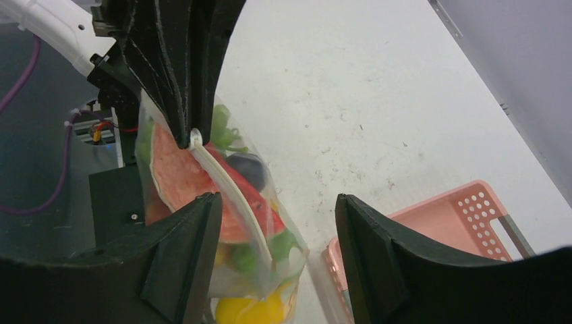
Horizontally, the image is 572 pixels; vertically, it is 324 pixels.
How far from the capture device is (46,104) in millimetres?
501

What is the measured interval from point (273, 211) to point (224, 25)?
137mm

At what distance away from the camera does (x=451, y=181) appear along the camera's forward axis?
21.86 inches

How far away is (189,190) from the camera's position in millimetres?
226

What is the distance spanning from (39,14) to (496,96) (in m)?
0.846

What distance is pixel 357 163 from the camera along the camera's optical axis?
21.36 inches

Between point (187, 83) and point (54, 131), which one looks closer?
point (187, 83)

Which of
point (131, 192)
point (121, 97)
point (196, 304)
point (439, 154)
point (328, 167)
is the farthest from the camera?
point (439, 154)

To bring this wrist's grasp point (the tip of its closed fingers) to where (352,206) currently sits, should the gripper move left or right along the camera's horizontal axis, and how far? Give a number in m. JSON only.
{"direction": "right", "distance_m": 0.031}

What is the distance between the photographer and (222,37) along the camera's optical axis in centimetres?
18.9

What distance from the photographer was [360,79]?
2.060 ft

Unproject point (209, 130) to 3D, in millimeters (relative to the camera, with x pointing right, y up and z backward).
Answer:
(-54, 22, -212)

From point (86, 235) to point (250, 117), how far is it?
0.323 m

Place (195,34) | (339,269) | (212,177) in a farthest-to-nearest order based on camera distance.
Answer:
(339,269), (212,177), (195,34)

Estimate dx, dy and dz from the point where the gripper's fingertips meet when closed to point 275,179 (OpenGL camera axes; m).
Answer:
(-0.011, -0.012, -0.358)

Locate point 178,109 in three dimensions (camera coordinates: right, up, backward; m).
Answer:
(-0.069, 0.034, -0.192)

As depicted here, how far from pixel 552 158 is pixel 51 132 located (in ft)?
3.152

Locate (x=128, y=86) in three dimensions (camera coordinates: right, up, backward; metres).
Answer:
(-0.211, 0.101, -0.394)

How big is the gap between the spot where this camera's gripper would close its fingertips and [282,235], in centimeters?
8.0

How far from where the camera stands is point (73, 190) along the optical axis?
0.449 meters

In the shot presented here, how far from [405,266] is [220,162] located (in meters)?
0.187

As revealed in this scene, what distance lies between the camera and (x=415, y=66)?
0.668 metres

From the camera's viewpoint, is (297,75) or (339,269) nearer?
(339,269)

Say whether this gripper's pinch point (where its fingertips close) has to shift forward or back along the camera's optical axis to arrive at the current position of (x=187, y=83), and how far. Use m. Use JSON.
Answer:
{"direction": "forward", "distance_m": 0.037}

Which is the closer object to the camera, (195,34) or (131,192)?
(195,34)

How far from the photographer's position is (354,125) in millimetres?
576

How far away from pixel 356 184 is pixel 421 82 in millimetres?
310
